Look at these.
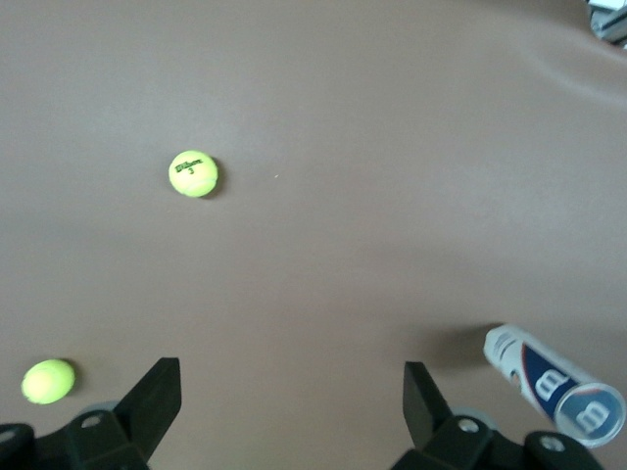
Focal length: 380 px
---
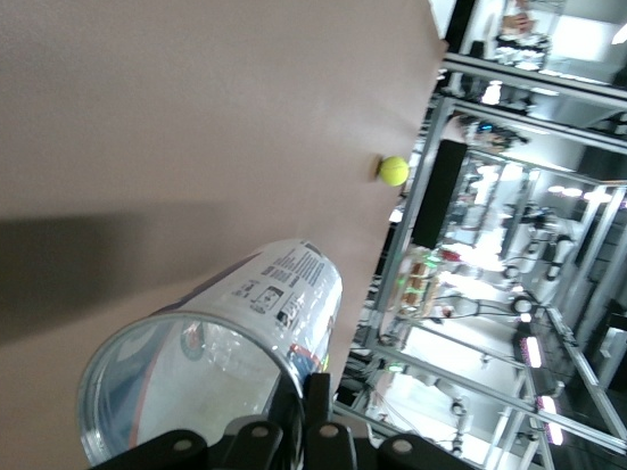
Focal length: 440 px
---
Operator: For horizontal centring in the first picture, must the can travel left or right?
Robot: left
